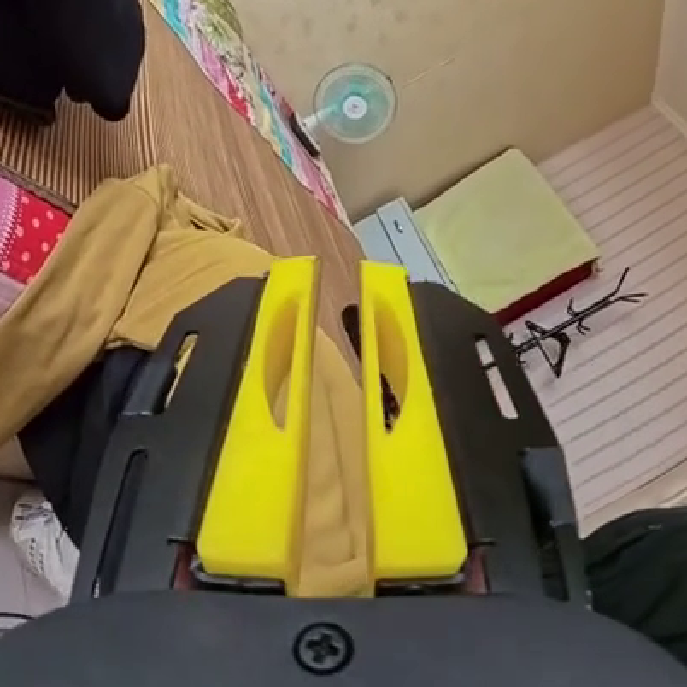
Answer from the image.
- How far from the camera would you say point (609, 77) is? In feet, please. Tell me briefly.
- Roughly 9.0 ft.
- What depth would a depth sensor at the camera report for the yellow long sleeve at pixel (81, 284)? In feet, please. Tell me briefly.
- Roughly 1.4 ft from the viewpoint.
